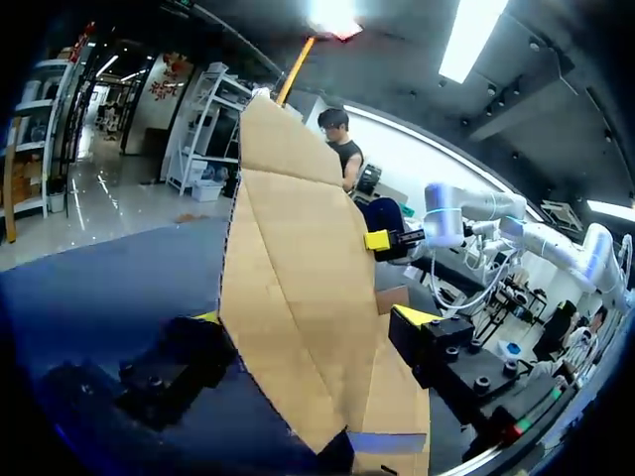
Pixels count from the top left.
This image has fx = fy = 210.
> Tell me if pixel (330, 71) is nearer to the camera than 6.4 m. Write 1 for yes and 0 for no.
1
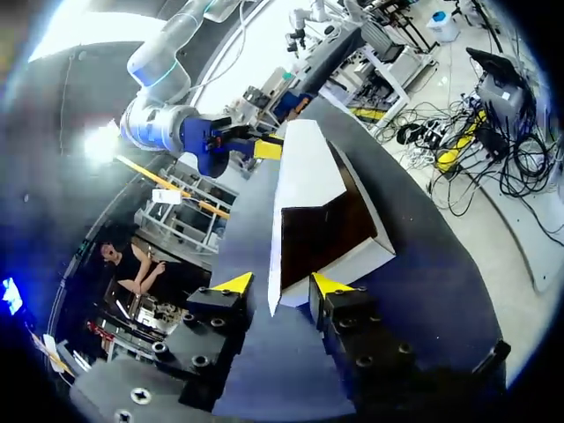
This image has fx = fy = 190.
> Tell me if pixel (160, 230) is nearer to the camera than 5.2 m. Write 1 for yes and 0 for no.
1
